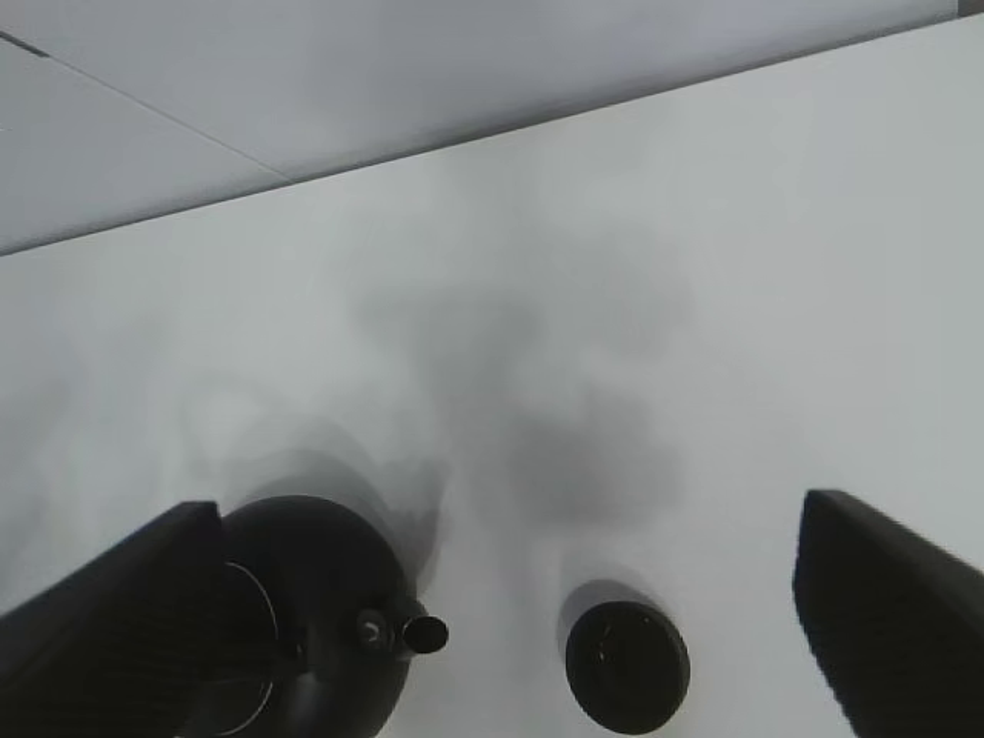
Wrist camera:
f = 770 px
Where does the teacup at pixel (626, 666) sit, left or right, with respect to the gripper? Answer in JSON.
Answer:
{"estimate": "right"}
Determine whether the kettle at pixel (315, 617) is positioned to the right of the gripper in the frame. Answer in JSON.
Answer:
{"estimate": false}
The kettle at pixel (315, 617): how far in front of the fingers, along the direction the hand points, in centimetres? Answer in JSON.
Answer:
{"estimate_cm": 16.2}
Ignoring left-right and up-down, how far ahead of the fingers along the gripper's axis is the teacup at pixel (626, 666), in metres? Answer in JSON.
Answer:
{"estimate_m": 0.157}
